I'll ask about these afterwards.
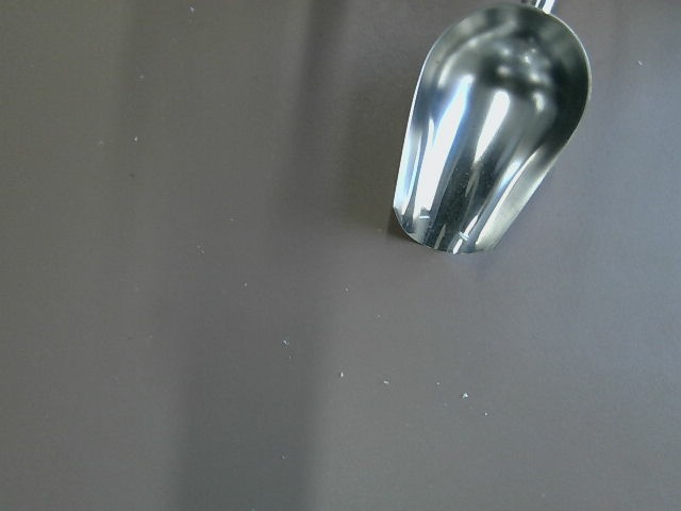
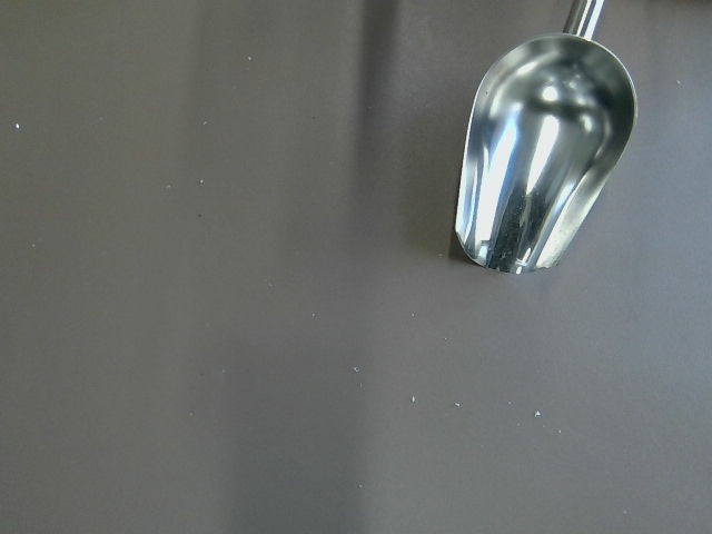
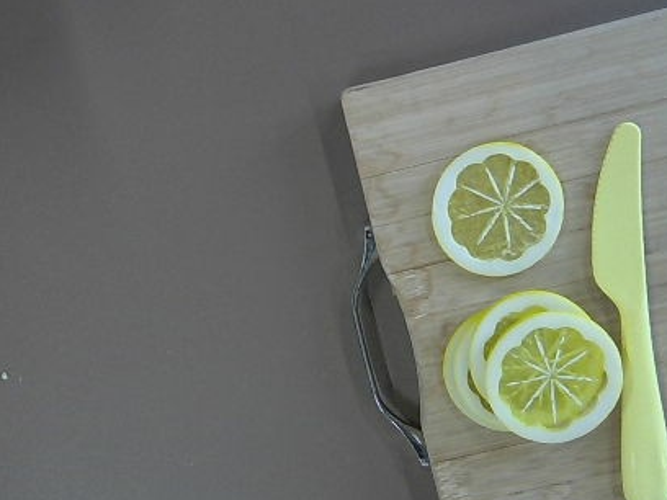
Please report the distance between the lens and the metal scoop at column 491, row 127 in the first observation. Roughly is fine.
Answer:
The metal scoop at column 491, row 127 in the first observation sits about 0.30 meters away.
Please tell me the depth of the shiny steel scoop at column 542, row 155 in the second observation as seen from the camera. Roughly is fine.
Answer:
Around 0.33 meters.
